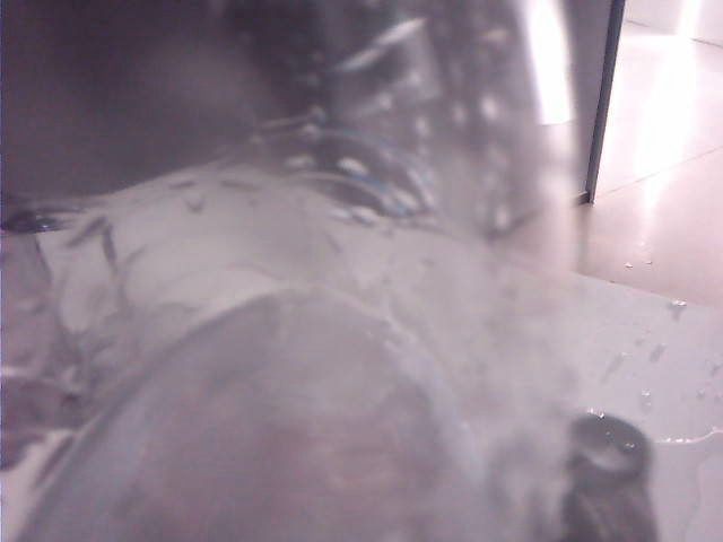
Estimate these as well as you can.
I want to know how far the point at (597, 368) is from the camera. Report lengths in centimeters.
Looks like 26.0 centimeters.
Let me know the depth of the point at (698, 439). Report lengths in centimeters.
21.7 centimeters, roughly.
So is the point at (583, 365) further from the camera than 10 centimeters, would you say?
Yes.
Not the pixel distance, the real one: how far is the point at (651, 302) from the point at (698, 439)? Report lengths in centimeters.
I'd say 10.4 centimeters.
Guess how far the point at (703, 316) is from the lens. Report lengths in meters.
The point at (703, 316) sits about 0.287 meters away.
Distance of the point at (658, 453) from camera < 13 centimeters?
No.
